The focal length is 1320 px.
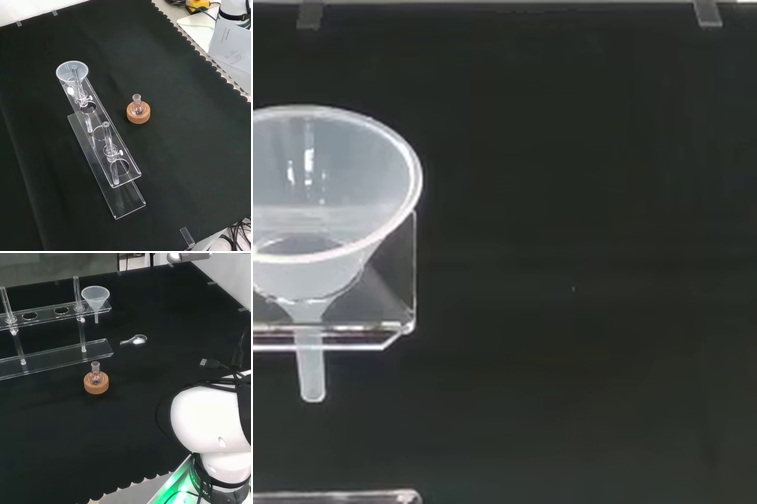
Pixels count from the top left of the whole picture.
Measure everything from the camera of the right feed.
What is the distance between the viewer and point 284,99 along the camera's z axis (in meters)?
0.94

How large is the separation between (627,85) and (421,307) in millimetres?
288

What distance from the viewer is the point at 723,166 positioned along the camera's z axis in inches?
35.13

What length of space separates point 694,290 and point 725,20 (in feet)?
1.11

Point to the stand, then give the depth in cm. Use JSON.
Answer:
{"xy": [362, 296], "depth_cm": 48.3}

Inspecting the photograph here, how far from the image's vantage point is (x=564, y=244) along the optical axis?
82.0 cm

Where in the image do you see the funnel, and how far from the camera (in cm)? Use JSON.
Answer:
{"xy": [297, 196], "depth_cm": 50.7}

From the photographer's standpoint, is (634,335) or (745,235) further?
(745,235)

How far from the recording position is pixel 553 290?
784 millimetres

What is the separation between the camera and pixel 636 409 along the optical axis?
0.71 metres

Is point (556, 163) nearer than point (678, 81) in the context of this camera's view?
Yes

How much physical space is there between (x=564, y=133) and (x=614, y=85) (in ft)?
0.25

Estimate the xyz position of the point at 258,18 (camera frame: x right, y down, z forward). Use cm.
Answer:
(-18.6, -17.7, 101.0)

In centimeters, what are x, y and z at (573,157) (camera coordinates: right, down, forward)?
(4.6, -6.4, 89.5)

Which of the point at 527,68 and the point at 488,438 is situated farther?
the point at 527,68

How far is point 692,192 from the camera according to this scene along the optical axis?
0.87 m

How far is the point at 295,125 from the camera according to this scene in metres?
0.50

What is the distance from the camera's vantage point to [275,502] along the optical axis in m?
0.65

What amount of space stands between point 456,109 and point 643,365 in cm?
28.1
